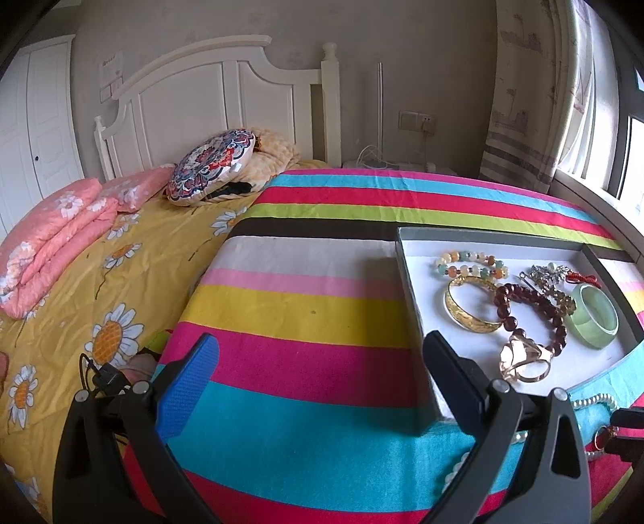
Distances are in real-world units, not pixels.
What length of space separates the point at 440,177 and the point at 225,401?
0.500 meters

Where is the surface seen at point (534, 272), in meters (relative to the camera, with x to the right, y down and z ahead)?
(0.230, 0.007, 0.195)

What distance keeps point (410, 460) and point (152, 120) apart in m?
1.569

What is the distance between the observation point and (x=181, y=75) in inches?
31.65

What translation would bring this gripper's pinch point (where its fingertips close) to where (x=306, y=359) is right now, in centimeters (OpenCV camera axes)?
(-0.9, 2.7, 2.8)

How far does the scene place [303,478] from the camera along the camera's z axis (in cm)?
9.6

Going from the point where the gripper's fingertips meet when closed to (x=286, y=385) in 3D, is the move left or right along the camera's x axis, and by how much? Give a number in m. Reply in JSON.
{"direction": "left", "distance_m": 0.021}

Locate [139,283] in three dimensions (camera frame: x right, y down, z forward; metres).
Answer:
(-0.416, 0.040, 0.461)

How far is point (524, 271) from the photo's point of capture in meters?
0.205

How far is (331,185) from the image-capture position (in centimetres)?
40.6

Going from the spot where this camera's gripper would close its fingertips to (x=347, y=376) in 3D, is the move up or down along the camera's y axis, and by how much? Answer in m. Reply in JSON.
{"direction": "down", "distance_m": 0.035}

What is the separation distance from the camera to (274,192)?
1.283ft

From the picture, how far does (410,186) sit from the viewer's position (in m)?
0.398

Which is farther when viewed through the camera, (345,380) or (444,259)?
(444,259)

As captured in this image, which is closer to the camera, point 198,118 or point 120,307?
point 120,307

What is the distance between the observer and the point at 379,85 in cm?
81.2

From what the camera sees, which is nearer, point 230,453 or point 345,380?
point 230,453

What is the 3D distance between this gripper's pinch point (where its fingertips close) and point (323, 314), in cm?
5.8

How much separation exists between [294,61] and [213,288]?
3.548ft

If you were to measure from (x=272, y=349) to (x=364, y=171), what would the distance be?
400 mm

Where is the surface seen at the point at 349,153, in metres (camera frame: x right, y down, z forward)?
(0.131, -0.512, 1.052)

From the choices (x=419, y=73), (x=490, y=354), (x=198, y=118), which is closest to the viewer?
(x=490, y=354)

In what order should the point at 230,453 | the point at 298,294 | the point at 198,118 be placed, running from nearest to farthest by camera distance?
the point at 230,453, the point at 298,294, the point at 198,118

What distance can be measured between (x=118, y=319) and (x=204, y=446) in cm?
43.1

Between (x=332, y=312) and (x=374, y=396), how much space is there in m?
0.074

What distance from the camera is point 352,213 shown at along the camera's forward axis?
12.53 inches

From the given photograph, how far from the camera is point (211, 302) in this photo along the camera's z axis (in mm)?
203
